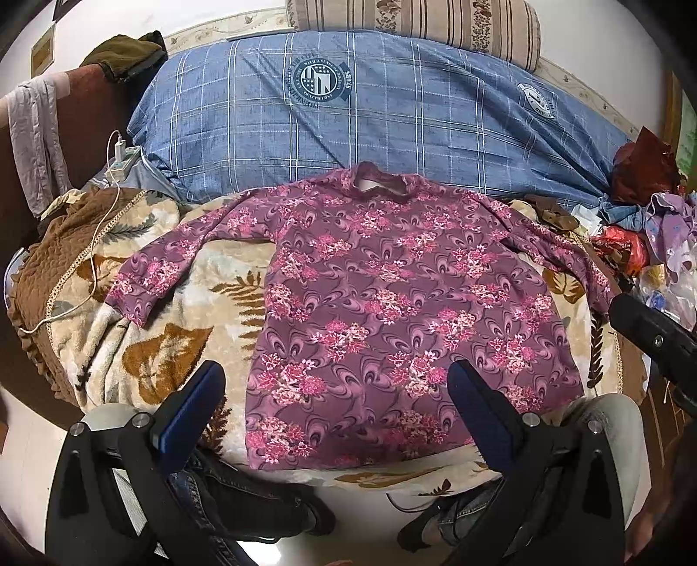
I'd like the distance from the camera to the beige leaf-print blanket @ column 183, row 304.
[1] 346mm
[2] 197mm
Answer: 1
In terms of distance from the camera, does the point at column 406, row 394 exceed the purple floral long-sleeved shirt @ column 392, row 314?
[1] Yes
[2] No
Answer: 2
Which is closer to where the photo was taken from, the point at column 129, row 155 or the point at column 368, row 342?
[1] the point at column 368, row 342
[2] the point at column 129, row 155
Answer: 1
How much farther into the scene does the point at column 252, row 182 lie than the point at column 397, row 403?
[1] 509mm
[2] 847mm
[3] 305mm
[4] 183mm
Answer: 3
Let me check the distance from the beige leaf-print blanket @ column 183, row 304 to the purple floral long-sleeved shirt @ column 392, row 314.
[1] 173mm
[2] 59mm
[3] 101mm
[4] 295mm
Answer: 4
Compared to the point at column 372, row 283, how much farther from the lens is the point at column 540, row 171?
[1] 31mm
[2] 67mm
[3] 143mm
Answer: 3
